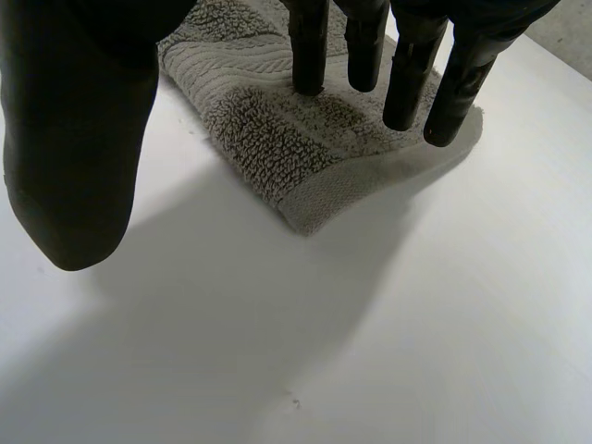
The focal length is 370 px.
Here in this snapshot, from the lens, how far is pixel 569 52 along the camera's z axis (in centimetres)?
52.9

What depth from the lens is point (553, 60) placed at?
20.49 inches

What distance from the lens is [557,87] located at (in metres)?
0.45

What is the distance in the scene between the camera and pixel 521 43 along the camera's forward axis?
0.52 m

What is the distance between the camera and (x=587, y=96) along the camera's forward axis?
18.61 inches

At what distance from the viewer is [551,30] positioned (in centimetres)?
52.8

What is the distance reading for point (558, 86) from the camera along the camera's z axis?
0.46m
